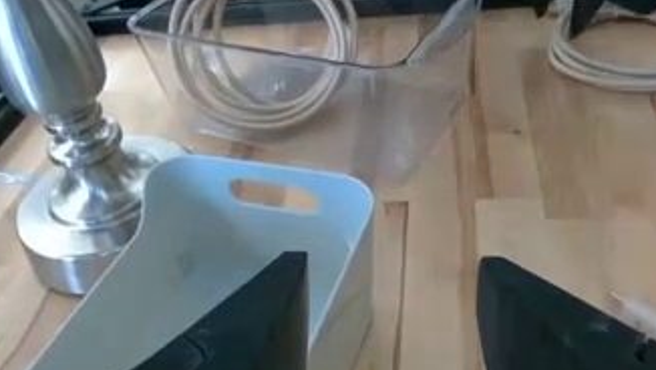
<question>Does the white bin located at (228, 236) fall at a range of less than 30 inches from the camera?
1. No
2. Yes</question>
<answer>2</answer>
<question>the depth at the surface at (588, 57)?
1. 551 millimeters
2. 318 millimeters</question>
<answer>1</answer>
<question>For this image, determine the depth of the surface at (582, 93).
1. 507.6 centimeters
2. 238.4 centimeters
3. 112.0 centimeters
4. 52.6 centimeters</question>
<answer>4</answer>
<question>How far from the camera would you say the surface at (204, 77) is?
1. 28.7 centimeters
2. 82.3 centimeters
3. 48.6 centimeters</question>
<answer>3</answer>
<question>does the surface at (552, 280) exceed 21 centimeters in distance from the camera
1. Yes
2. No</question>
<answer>1</answer>
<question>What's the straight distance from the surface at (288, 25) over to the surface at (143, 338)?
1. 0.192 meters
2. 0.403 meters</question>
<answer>2</answer>
